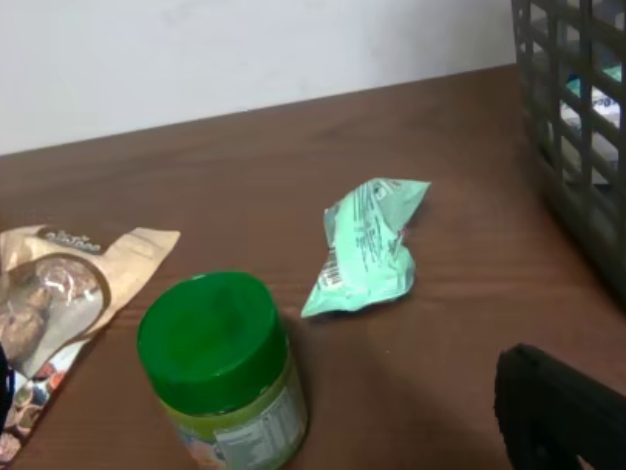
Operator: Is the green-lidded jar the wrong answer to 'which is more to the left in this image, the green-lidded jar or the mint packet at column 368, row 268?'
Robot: no
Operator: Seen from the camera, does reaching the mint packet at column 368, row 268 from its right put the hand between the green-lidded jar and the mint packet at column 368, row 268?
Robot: no
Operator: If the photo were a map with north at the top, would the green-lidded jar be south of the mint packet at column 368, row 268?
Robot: yes
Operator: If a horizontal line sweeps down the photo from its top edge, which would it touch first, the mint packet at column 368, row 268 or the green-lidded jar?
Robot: the mint packet
